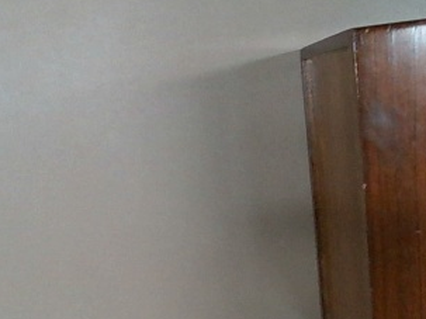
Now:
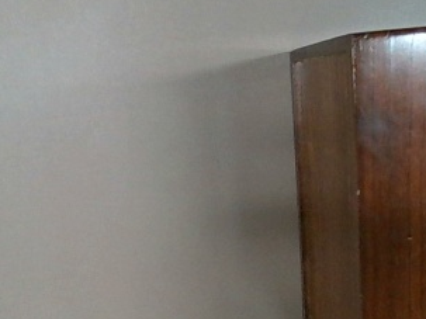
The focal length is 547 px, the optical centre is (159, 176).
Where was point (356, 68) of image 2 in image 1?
[358, 62]
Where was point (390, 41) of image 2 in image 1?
[391, 34]
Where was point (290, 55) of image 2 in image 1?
[300, 53]
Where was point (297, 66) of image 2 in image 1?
[307, 64]
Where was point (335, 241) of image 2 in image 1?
[346, 236]
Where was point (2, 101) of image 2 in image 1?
[19, 108]
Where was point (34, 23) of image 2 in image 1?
[48, 30]
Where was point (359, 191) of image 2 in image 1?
[365, 185]
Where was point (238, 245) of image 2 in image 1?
[253, 243]
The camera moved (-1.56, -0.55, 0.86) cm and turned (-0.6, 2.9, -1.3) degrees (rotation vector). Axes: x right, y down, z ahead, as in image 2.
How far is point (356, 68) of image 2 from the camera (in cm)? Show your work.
Match in image 1: (358, 62)
Lens distortion: small
With the camera's turn undone = (358, 62) rotated by (0.6, -2.9, 1.3) degrees = (330, 62)
Disparity in x = 330 - 356 = -26 px
Pixels from centre = 330 - 159 = 171 px
Depth = (focal length × move right - pixels from centre × move ahead) / disparity = (547 × (-1.56) - 171 × 0.86) / (-26) = (-853.32 - 147.06) / (-26) = -1000.38 / (-26) = 38.5 cm
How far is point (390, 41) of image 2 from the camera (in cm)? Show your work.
Match in image 1: (391, 34)
Lens distortion: small
With the camera's turn undone = (391, 34) rotated by (0.6, -2.9, 1.3) degrees = (363, 36)
Disparity in x = 363 - 390 = -27 px
Pixels from centre = 363 - 159 = 204 px
Depth = (focal length × move right - pixels from centre × move ahead) / disparity = (547 × (-1.56) - 204 × 0.86) / (-27) = (-853.32 - 175.44) / (-27) = -1028.76 / (-27) = 38.1 cm
